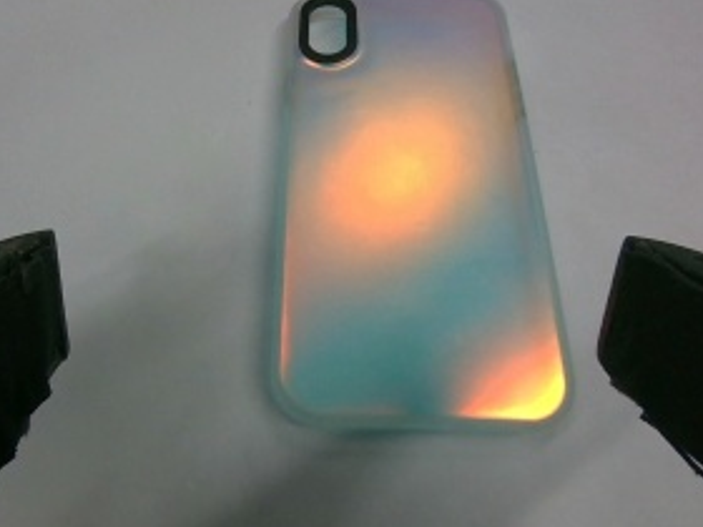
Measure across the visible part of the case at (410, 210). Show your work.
Real size ≈ 7.8 cm
Edge pixels: (279, 210), (541, 210)
Apparent size = 541 - 279 = 262 px
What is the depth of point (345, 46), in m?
0.192
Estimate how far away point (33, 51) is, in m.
0.199
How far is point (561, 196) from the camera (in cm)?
16.5
